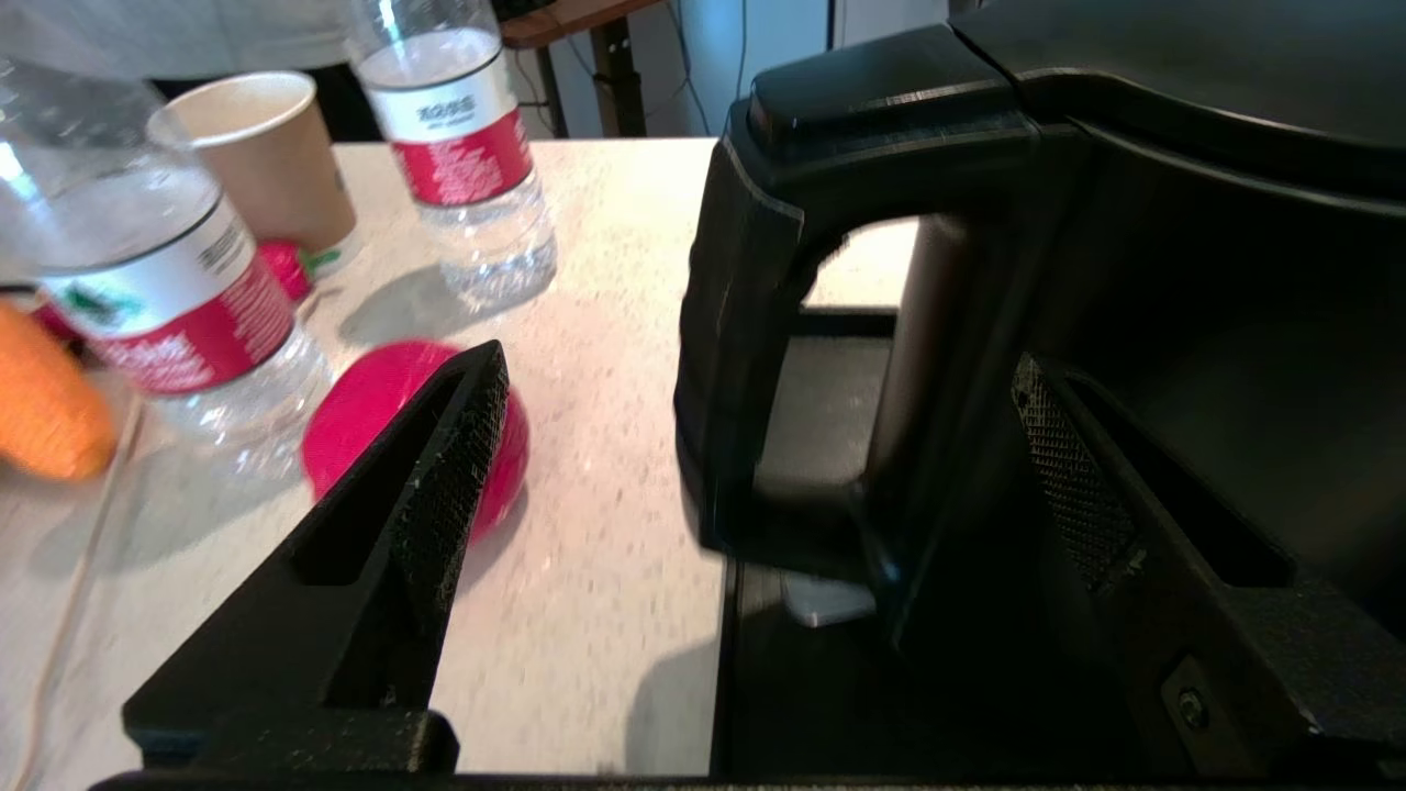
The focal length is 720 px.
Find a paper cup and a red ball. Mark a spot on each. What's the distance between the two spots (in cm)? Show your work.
Paper cup: at (258, 154), depth ≈ 35.5 cm
Red ball: at (374, 385), depth ≈ 24.6 cm
Offset across the image ≈ 16.2 cm
Depth offset = 35.5 - 24.6 = 10.9 cm
Straight-line distance = √(offset across the image² + depth offset²) = √(16.2² + 10.9²) = 19.5 cm
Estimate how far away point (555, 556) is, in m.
0.276
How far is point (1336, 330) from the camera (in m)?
0.113
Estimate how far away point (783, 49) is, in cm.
155.6
